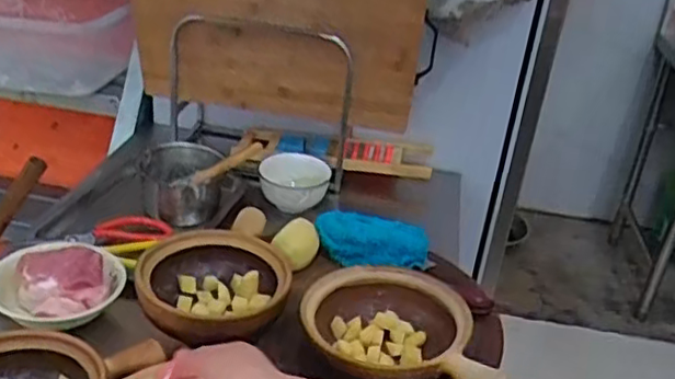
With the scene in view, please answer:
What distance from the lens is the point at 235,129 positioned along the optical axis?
51.75 inches

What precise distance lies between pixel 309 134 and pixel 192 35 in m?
0.282

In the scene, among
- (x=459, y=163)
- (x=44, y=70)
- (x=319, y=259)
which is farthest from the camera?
(x=459, y=163)

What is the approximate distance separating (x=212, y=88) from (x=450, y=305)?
0.604 m

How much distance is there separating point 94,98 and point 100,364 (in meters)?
0.717

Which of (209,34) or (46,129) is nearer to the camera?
(209,34)

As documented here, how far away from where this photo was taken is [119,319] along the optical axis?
90.0 cm

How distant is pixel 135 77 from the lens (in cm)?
124.8

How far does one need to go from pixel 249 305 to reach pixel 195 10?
52.1 centimetres

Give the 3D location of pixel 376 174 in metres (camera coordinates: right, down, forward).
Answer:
(0.068, -0.026, 1.232)

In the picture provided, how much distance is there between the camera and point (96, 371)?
2.297 feet

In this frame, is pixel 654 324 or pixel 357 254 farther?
pixel 654 324

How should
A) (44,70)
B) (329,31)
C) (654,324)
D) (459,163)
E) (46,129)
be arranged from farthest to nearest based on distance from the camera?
(654,324) > (459,163) > (46,129) > (44,70) > (329,31)

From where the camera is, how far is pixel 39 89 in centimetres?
129.4

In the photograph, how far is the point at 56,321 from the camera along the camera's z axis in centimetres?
76.7

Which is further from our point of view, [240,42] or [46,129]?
[46,129]

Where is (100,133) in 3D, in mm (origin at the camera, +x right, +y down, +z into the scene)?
(-502, -119, 1490)

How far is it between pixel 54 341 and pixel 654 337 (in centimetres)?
231.7

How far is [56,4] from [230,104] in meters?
0.515

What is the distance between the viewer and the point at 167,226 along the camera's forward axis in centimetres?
102.1

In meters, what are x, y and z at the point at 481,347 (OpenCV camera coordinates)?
(0.166, 0.182, 0.811)

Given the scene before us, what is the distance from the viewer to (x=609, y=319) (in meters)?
2.529

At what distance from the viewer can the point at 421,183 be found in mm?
1308
